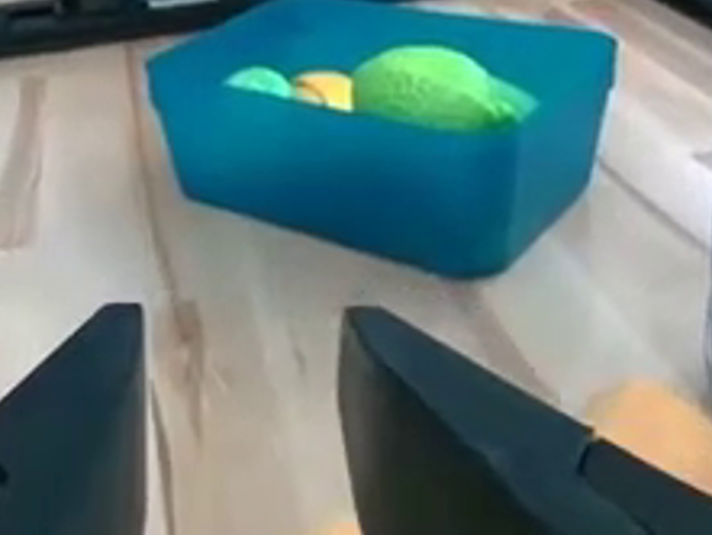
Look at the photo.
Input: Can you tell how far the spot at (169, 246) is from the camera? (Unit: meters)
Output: 0.467 m.
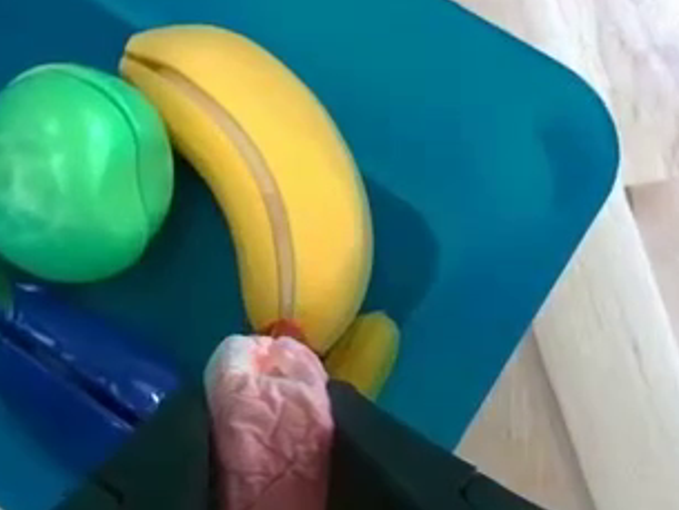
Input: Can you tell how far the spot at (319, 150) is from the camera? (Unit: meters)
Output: 0.173 m.
